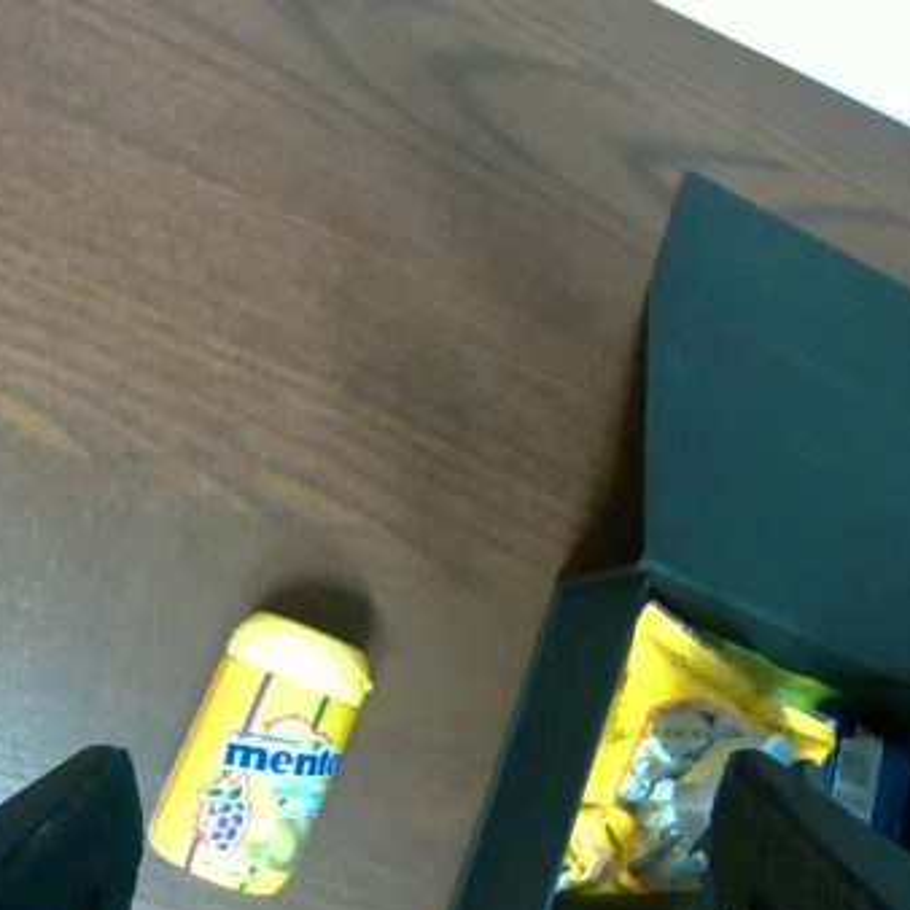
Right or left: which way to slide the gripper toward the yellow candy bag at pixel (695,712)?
Right.
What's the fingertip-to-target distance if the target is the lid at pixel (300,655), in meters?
0.227 m.
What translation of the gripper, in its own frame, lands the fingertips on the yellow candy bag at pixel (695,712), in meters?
Right 0.106 m, down 0.151 m and forward 0.190 m.
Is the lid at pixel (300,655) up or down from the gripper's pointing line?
Down.
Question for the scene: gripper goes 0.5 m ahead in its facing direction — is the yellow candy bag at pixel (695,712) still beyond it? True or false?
False.
